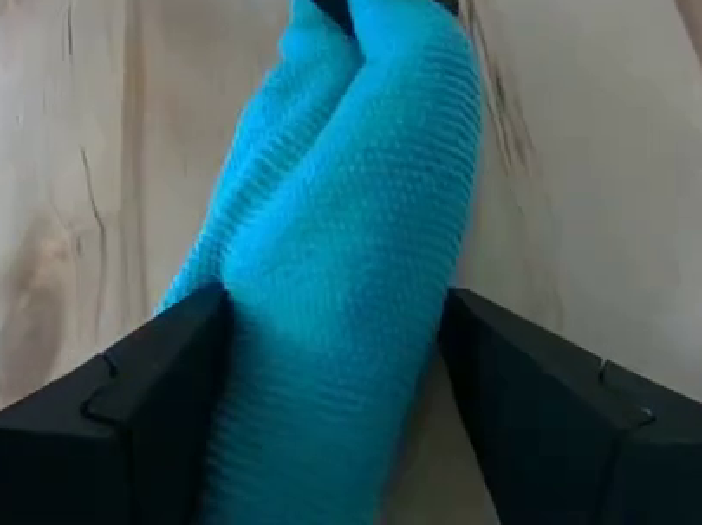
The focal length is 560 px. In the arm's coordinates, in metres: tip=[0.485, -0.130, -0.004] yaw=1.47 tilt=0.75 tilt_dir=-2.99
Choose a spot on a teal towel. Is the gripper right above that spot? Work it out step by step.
Teal towel: pixel (330, 239)
Going straight down, the gripper lands at: (346, 316)
Gap right in the image: about 0.001 m
Gap up in the image: about 0.009 m
Image right, in the arm's axes = (cos(yaw), sin(yaw)) = (cos(1.47), sin(1.47)) = (0.101, 0.995)
Image up, in the arm's axes = (-sin(yaw), cos(yaw)) = (-0.995, 0.101)
Move = gap right * image right + gap up * image up = 0.001 * (0.101, 0.995) + 0.009 * (-0.995, 0.101) = (-0.009, 0.002) m
Goal = tip + move = (0.485, -0.130) + (-0.009, 0.002) = (0.476, -0.128) m
Distance to move = sqrt((-0.009)^2 + 0.002^2) = 0.009 m
Lined up (within 0.02 m)? 0.009 < 0.02, so yes
